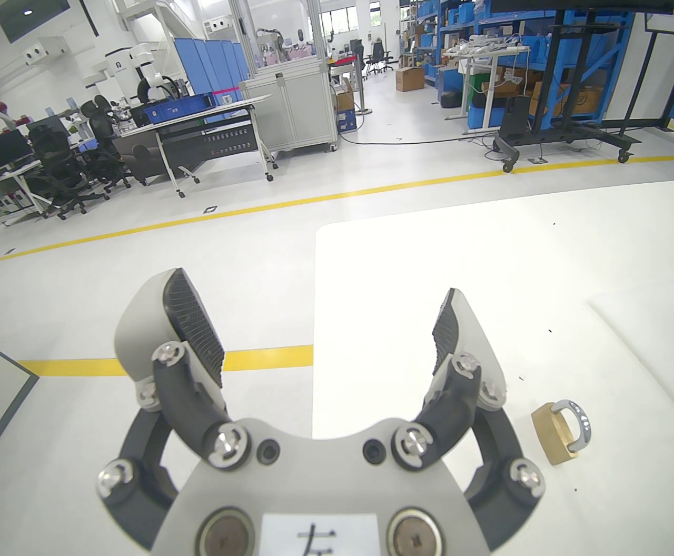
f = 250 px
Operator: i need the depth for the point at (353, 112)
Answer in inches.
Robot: Somewhere near 132.8 inches.
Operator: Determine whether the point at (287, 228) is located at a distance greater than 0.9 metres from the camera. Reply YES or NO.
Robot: YES.
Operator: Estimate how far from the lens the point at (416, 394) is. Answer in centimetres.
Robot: About 26.8 centimetres from the camera.
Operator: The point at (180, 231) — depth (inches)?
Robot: About 85.3 inches from the camera.
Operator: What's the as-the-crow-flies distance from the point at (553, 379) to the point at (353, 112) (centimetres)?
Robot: I get 392.4 centimetres.
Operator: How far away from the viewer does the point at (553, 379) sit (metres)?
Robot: Around 0.251 metres.
